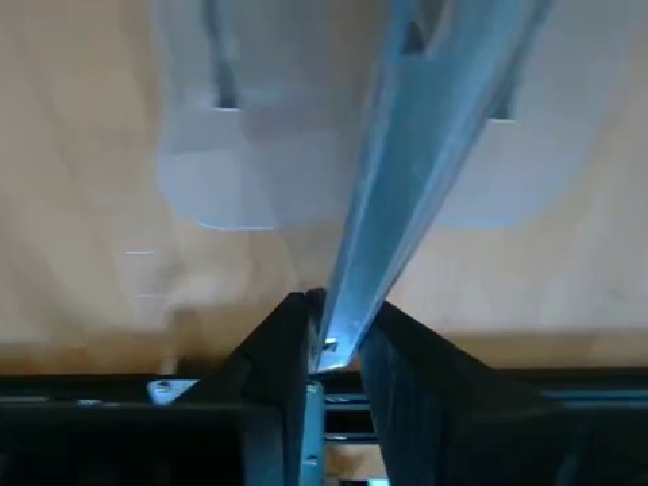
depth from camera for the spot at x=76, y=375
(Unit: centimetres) 32.5cm.
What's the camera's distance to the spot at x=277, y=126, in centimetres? 21.5cm.
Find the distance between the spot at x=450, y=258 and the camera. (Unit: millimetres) 273mm.
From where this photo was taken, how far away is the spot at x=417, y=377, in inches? 2.6in.
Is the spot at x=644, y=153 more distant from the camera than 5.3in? Yes.
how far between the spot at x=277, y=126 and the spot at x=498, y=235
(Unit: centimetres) 14.3cm.
